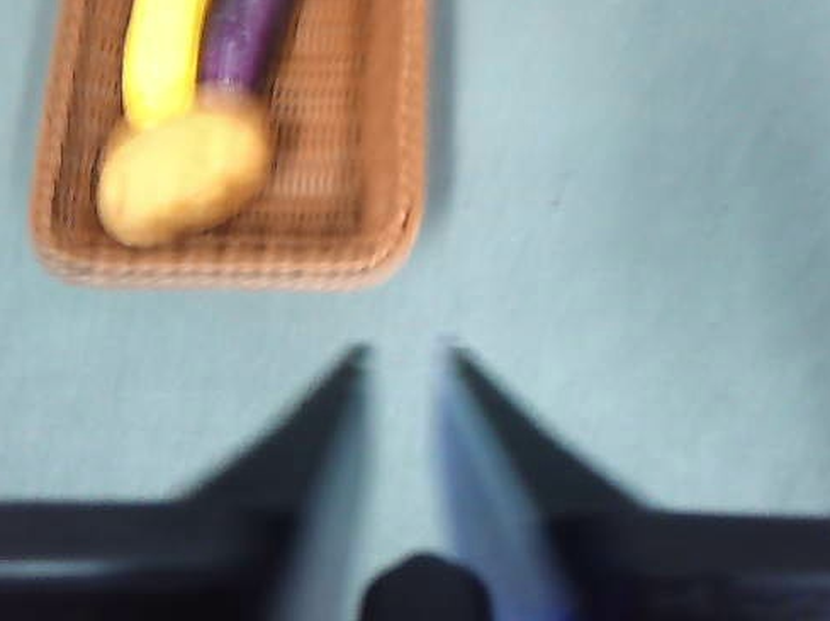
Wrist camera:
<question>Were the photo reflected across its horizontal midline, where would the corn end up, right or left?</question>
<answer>left</answer>
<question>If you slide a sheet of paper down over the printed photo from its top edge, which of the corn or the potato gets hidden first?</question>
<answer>the corn</answer>
